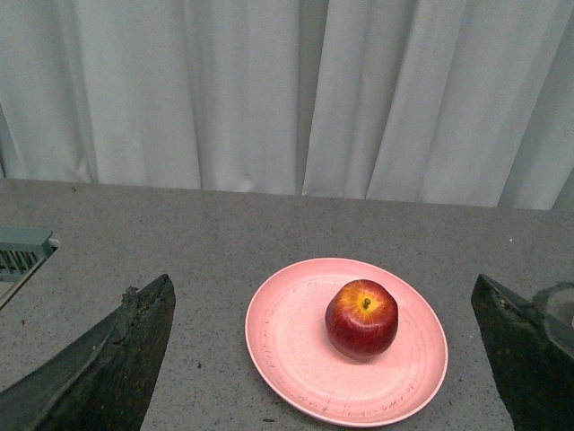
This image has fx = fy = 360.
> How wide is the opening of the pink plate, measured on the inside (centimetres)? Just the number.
21
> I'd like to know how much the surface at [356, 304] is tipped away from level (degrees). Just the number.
15
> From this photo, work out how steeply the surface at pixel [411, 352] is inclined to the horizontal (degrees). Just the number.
12
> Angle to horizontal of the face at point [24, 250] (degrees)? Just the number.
89
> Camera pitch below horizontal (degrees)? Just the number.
33
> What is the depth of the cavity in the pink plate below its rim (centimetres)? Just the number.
2
